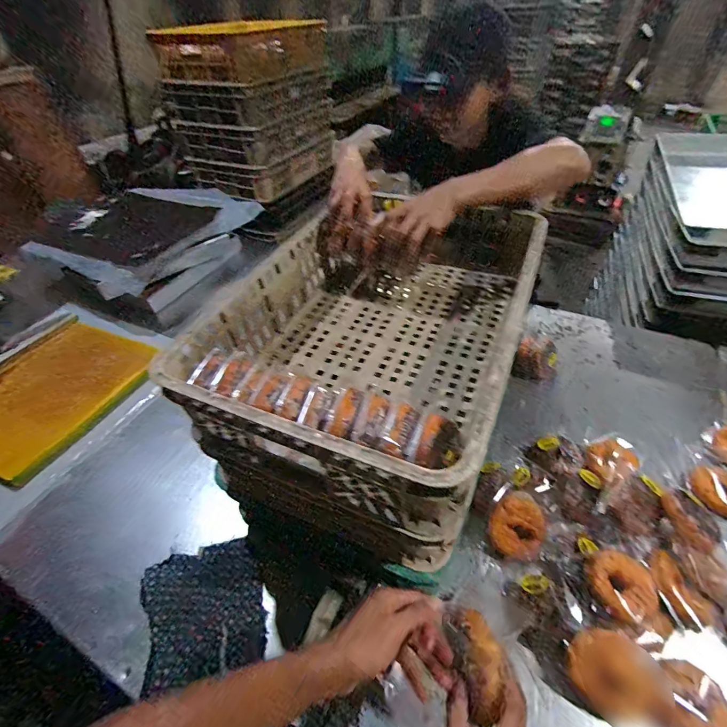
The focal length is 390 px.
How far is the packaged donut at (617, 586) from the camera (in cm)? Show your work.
Edges: (594, 552), (652, 619)
True span ≈ 13.3 cm
Span in pixels = √((652 − 594)² + (619 − 552)²) = 89 px
Depth = focal length × true span / span in pixels = 390 × 13.3 / 89 = 58.3 cm
